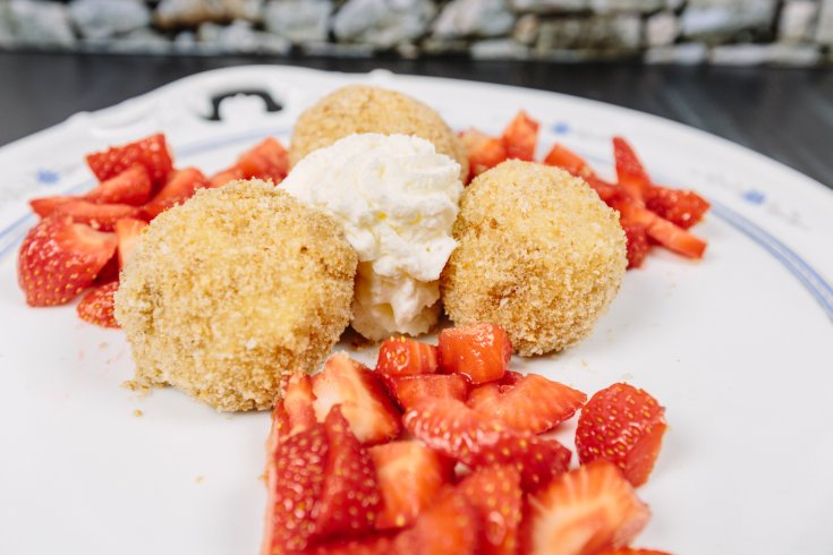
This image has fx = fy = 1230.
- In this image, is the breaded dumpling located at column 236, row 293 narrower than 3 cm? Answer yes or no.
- no
